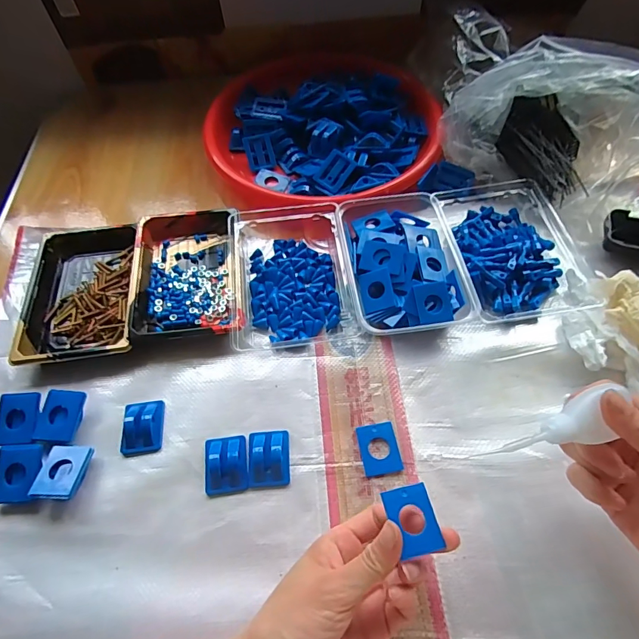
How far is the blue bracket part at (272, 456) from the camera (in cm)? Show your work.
Edges: (269, 431), (269, 488)
Real span ~ 4.7 cm
Apparent span = 488 - 431 = 57 px
Focal length ~ 420 px
Distance from the camera = focal length * real span / apparent span = 420 * 4.7 / 57 = 34.6 cm
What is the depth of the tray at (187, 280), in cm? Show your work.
Edges: (187, 213), (187, 332)
Real span ~ 12.5 cm
Apparent span = 332 - 213 = 119 px
Distance from the camera = focal length * real span / apparent span = 420 * 12.5 / 119 = 44.1 cm
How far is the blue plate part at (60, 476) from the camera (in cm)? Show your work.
Edges: (28, 496), (93, 450)
Real span ~ 6.4 cm
Apparent span = sqrt((93 - 28)**2 + (496 - 450)**2) = 80 px
Distance from the camera = focal length * real span / apparent span = 420 * 6.4 / 80 = 33.6 cm
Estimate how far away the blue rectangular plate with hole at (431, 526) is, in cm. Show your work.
Edges: (402, 486), (424, 555)
Real span ~ 4.8 cm
Apparent span = sqrt((424 - 402)**2 + (555 - 486)**2) = 72 px
Distance from the camera = focal length * real span / apparent span = 420 * 4.8 / 72 = 28.0 cm
